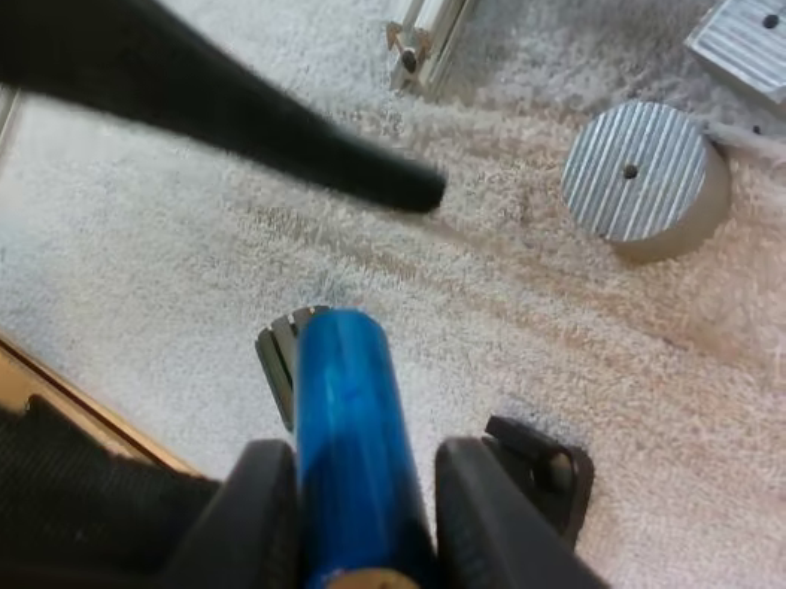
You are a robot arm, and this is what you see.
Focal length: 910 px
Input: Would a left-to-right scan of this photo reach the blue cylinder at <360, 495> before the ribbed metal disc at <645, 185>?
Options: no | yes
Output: yes
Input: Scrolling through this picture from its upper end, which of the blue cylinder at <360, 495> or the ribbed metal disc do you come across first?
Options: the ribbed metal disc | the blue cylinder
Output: the ribbed metal disc
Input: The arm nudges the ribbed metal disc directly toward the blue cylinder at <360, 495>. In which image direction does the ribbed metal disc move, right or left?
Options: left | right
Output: left
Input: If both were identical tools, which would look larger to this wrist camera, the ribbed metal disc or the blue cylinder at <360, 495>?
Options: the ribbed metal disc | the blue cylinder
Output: the blue cylinder
